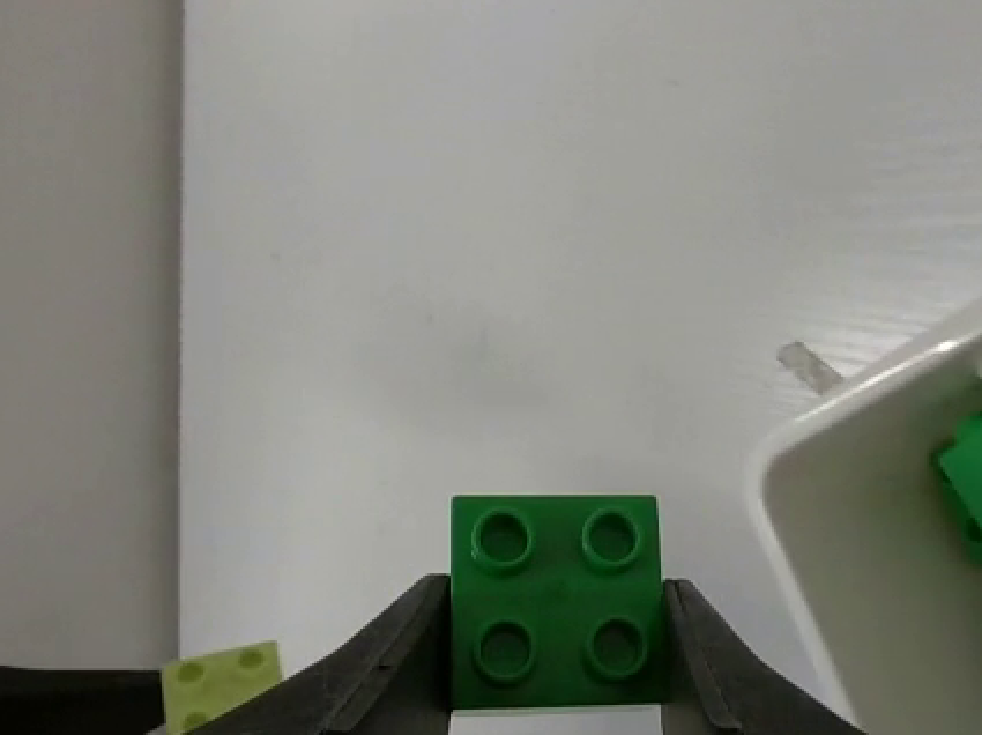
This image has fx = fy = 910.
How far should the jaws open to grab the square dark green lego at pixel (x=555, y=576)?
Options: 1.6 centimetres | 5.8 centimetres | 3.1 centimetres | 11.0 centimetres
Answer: 3.1 centimetres
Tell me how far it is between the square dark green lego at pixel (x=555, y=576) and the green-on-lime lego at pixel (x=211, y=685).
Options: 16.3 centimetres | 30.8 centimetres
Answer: 16.3 centimetres
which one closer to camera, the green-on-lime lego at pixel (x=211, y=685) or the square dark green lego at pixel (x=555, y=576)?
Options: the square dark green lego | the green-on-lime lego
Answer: the square dark green lego
